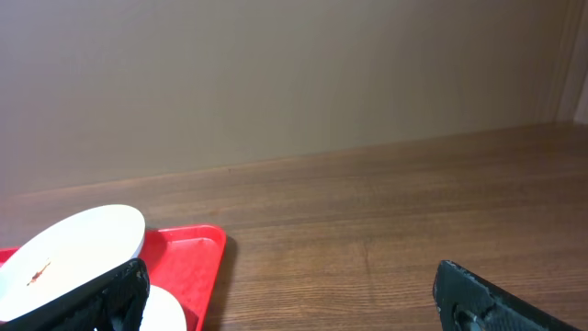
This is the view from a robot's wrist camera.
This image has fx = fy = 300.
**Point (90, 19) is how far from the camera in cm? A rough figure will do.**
50 cm.

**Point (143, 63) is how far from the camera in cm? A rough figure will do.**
54 cm.

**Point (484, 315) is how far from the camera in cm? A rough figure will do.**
7 cm.

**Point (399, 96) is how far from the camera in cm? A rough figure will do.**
55 cm.

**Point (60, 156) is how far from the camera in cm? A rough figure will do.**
63 cm.

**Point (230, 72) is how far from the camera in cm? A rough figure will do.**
54 cm.

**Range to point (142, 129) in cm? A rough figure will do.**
60 cm.

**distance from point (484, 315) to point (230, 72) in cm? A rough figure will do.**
53 cm.

